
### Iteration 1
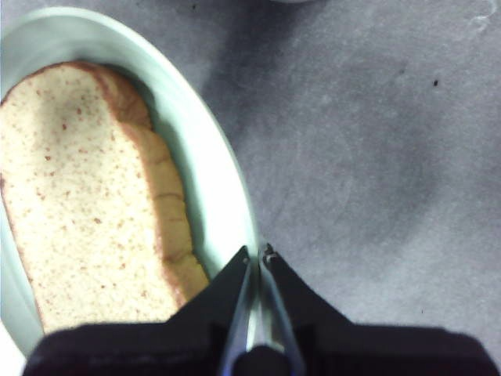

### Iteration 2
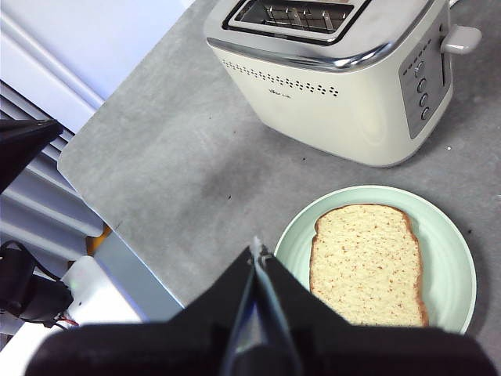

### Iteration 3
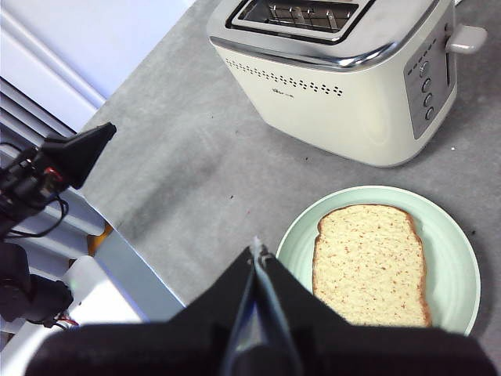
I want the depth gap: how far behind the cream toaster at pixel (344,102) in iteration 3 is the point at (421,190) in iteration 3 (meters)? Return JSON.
{"estimate_m": 0.064}
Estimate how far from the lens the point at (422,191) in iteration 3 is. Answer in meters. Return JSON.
{"estimate_m": 0.397}
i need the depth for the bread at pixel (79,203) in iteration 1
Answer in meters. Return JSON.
{"estimate_m": 0.168}
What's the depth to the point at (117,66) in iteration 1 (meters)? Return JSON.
{"estimate_m": 0.153}
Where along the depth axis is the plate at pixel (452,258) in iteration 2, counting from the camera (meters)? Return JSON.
{"estimate_m": 0.342}
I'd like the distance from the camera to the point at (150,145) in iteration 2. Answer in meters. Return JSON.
{"estimate_m": 0.661}
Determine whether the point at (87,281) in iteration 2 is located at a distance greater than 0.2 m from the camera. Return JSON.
{"estimate": true}
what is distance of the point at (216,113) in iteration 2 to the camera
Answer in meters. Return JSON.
{"estimate_m": 0.624}
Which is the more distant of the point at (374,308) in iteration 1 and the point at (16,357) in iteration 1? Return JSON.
{"estimate": "point at (374,308) in iteration 1"}
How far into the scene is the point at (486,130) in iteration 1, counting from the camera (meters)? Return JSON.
{"estimate_m": 0.235}
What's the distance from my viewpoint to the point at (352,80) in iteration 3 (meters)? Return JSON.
{"estimate_m": 0.304}
